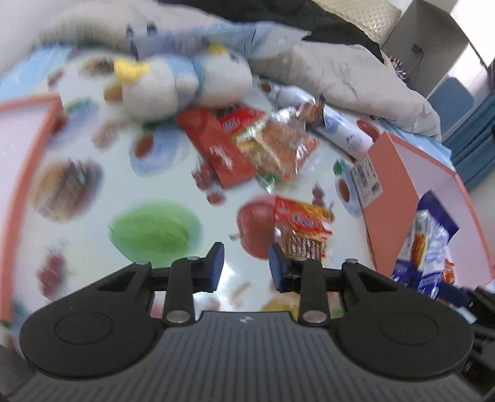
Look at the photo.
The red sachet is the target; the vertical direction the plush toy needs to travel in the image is down.
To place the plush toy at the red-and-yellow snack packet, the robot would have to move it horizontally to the right in the image.
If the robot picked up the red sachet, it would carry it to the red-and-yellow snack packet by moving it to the right in the frame.
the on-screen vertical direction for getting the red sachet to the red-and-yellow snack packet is down
